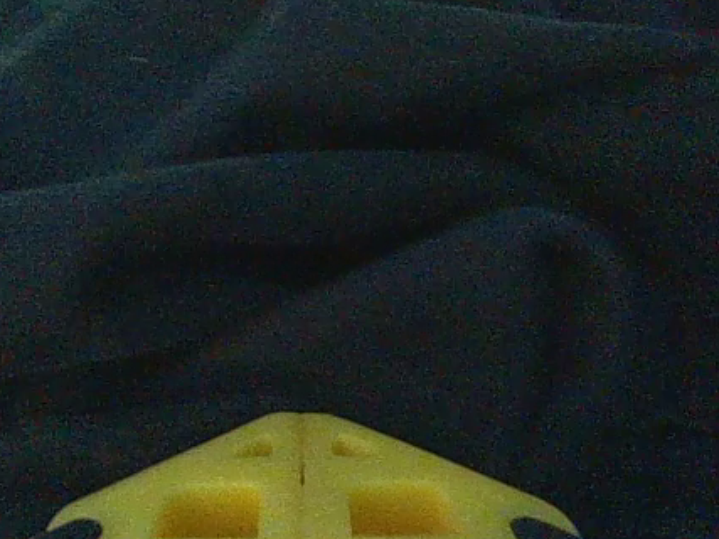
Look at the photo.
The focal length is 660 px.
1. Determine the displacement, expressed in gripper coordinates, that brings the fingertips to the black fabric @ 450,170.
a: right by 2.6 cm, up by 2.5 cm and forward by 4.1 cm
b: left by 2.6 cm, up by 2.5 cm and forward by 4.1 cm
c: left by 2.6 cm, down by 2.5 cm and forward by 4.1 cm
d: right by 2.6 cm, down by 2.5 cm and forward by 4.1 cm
a
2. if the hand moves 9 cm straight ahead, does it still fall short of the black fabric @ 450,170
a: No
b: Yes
a
